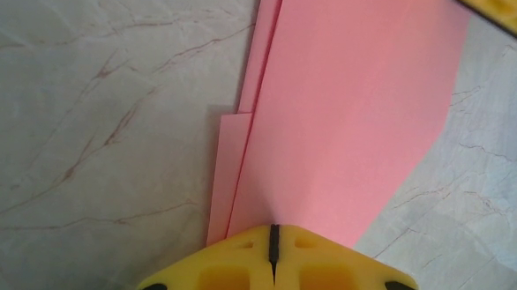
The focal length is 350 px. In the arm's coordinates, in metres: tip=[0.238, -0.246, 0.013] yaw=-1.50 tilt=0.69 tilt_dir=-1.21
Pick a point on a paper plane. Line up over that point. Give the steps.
Paper plane: pixel (346, 78)
Spot straight below the gripper: (268, 241)
Error right in the picture ~ 0.027 m
Error up in the picture ~ 0.041 m
Picture right, in the arm's axes = (cos(yaw), sin(yaw)) = (cos(-1.50), sin(-1.50)) = (0.071, -0.997)
Picture up, in the arm's axes = (-sin(yaw), cos(yaw)) = (0.997, 0.071)
Move = error right * picture right + error up * picture up = 0.027 * (0.071, -0.997) + 0.041 * (0.997, 0.071) = (0.043, -0.024) m
Target = tip + move = (0.238, -0.246) + (0.043, -0.024) = (0.281, -0.270) m
Length of the move = sqrt(0.043**2 + (-0.024)**2) = 0.049 m
Lined up before the move (within 0.02 m)? 0.049 >= 0.02, so no
